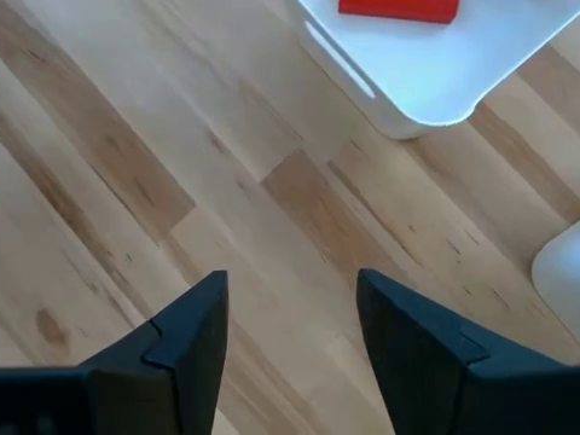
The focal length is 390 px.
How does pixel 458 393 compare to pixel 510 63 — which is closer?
pixel 458 393

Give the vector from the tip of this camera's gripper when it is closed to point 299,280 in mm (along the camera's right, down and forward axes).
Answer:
(4, 26, 171)

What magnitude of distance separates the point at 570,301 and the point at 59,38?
0.394m

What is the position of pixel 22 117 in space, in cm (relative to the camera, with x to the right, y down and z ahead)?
(-21.3, -7.9, 29.3)

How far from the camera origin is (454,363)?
0.209 feet

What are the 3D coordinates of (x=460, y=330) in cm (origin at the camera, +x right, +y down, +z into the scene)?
(3.0, 2.0, 7.2)

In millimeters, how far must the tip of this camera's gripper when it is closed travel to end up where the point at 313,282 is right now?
173

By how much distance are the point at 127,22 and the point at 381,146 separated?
0.213m

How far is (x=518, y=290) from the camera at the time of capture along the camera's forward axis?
27.4cm

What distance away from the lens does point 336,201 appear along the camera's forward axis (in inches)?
11.03

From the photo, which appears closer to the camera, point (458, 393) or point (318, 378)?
point (458, 393)

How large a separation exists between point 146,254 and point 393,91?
0.213 m

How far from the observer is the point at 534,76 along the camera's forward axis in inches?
10.84

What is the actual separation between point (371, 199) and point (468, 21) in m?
0.138

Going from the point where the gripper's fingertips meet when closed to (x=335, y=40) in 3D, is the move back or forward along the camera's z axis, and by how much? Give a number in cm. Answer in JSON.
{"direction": "forward", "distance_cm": 9.7}

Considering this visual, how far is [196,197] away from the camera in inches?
11.21

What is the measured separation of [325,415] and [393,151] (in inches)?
7.54

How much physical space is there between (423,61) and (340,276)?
160 millimetres

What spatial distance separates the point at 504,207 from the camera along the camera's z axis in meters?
0.275

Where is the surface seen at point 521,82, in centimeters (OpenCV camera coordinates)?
(15.6, -9.1, 27.6)

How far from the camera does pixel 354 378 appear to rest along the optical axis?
277 millimetres

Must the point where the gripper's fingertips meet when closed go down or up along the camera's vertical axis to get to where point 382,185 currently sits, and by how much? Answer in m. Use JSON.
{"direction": "up", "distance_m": 0.041}

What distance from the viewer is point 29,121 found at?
0.959ft

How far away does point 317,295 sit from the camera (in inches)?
11.01

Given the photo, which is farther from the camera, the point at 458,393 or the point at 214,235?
the point at 214,235
